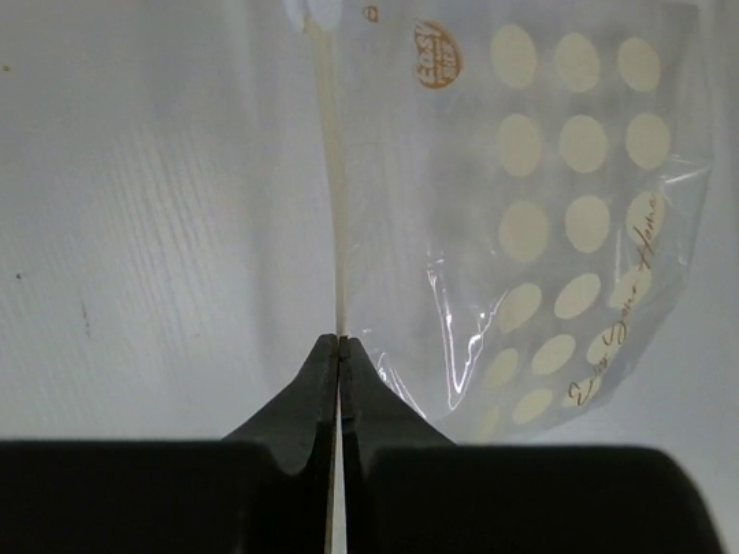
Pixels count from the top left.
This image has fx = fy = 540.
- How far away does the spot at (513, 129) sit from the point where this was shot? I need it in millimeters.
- Maybe 220 millimeters.
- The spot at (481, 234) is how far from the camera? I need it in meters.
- Around 0.229 meters.
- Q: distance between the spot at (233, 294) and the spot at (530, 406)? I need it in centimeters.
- About 15.8 centimeters.
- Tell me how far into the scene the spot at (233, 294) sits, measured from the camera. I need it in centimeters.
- The spot at (233, 294) sits about 23.7 centimeters away.
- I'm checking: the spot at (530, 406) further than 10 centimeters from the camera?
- Yes
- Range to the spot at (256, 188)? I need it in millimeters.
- Its depth is about 222 millimeters.
